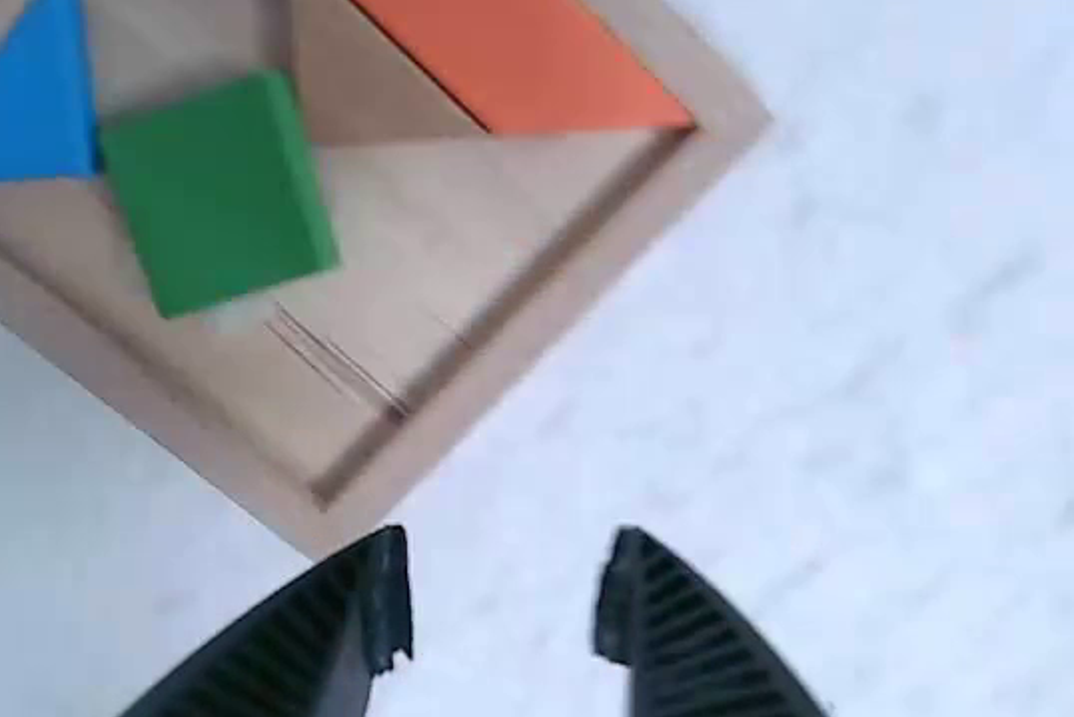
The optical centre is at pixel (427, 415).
Where would the green square be in the camera's coordinate system (x right, y down, z forward)? Give x, y, z in m.
=> (-0.041, -0.047, 0.173)
camera frame is x right, y down, z forward. where is the blue triangle, in m?
=> (-0.075, -0.054, 0.169)
